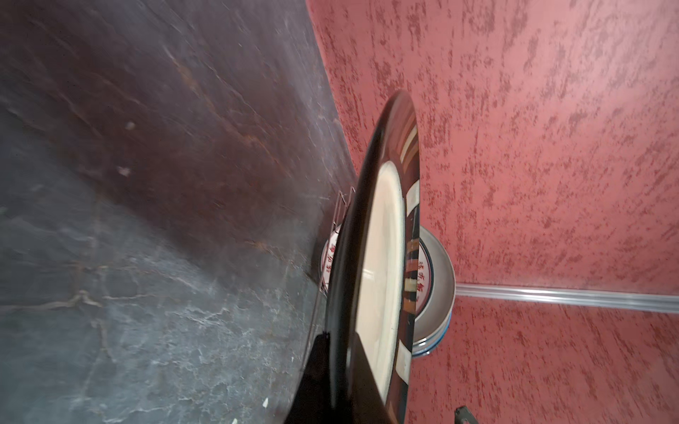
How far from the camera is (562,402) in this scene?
665mm

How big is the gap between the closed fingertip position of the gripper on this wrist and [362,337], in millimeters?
88

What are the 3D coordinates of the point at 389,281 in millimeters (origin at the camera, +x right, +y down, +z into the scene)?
(47, 59, 215)

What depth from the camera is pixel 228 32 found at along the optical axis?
0.767 feet

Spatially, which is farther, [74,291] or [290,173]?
[290,173]

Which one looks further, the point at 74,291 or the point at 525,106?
the point at 525,106

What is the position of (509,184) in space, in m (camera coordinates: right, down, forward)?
(0.407, -0.058, 0.562)

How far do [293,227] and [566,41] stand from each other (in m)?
0.495

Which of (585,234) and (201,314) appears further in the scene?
(585,234)

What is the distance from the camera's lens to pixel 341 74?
489 millimetres

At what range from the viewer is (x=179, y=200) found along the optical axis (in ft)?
0.616

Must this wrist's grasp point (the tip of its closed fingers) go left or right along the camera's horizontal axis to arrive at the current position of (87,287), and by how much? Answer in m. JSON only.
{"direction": "left", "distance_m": 0.142}

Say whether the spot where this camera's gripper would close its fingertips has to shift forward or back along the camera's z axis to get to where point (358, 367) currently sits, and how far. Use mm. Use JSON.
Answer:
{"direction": "back", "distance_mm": 21}

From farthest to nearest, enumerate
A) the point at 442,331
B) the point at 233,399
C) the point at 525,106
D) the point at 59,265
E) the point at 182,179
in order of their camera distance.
the point at 525,106, the point at 442,331, the point at 233,399, the point at 182,179, the point at 59,265

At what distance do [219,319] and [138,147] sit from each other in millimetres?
148

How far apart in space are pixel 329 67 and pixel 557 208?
0.617m

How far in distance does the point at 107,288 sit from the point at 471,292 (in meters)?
1.027

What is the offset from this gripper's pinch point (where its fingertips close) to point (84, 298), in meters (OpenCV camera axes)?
(-0.143, -0.004, 0.042)

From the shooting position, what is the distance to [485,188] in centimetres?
58.7

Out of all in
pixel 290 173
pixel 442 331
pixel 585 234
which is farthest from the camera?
pixel 585 234

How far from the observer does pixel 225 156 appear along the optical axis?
22.9 cm

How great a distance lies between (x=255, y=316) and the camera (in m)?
0.262

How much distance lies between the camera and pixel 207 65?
8.31 inches

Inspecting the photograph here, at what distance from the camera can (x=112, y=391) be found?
14.6 cm

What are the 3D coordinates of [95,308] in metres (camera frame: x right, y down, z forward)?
(-0.142, 0.054, 0.140)

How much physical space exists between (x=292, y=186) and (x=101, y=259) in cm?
22.0

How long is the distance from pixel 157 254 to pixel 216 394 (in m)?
0.134
